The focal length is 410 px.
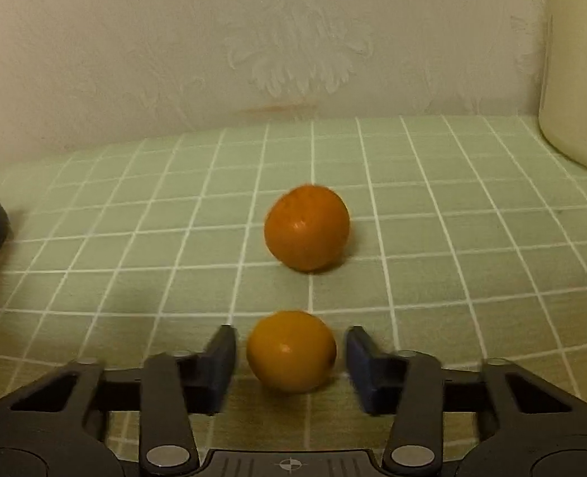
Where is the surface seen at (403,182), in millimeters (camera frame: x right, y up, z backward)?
(71, 36, -262)

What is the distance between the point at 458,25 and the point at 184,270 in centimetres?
29.9

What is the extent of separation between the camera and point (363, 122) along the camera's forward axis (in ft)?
1.094

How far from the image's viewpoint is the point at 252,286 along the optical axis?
206mm

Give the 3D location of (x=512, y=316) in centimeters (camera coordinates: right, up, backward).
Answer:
(10.0, -3.6, -17.1)

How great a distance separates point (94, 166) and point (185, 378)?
0.973ft

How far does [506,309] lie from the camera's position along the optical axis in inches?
6.83

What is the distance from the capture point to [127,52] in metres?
0.340

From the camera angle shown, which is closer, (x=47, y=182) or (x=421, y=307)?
(x=421, y=307)

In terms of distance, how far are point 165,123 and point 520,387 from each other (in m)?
0.383

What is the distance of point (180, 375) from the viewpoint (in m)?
0.092

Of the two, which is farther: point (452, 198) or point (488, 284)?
point (452, 198)

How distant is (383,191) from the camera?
0.839 feet

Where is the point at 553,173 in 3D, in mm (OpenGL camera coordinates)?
(185, 45, -254)

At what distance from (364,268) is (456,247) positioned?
0.052 metres

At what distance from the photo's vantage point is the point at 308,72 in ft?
1.145

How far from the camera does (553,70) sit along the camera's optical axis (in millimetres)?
255

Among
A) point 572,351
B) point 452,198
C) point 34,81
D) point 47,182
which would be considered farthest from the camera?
point 34,81

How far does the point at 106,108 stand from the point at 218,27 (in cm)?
14.2

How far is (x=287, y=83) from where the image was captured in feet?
1.172

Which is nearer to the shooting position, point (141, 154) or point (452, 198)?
point (452, 198)

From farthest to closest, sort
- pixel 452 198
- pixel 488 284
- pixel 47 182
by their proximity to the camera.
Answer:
pixel 47 182 → pixel 452 198 → pixel 488 284

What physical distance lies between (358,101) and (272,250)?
0.219 metres
